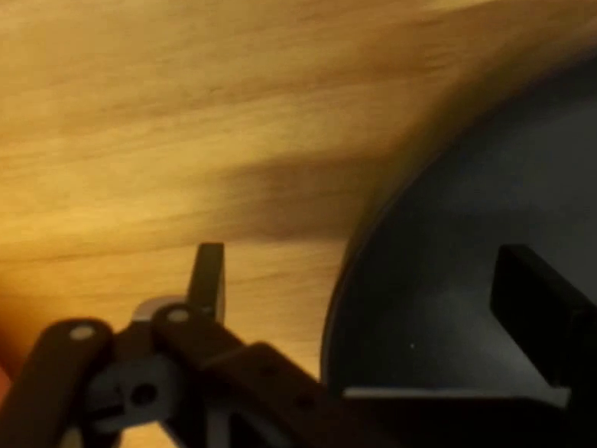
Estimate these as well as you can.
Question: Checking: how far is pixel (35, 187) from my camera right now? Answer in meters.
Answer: About 0.192m

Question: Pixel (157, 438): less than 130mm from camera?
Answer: No

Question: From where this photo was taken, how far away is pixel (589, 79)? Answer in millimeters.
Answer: About 155mm

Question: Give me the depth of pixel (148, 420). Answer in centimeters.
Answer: About 11.6cm

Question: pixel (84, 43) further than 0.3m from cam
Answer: No

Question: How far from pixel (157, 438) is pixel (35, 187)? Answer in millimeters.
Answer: About 134mm

